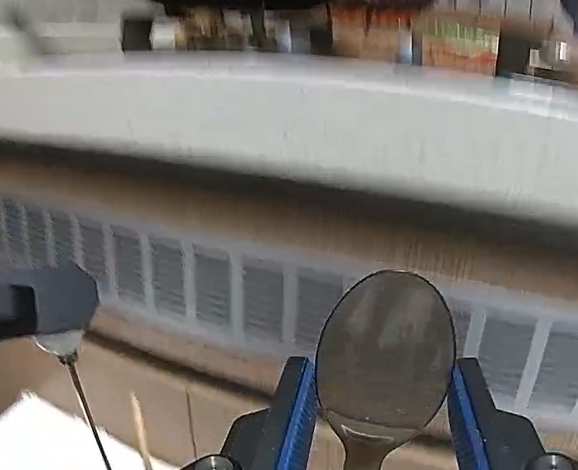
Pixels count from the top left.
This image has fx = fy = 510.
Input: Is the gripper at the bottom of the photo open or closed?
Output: It is partly open, with its two fingers spread apart on either side of an object.
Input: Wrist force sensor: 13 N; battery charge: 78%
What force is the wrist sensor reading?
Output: 13 N
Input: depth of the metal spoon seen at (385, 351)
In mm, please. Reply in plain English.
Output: Close to 121 millimeters.
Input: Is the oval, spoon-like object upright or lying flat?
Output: It is upright, with its rounded end pointing up in the photo.
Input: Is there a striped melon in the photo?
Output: No, there is no striped melon in view.
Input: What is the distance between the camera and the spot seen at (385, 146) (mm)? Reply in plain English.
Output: I'd say 241 millimeters.
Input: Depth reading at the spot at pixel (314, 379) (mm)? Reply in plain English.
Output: Depth: 119 millimeters.
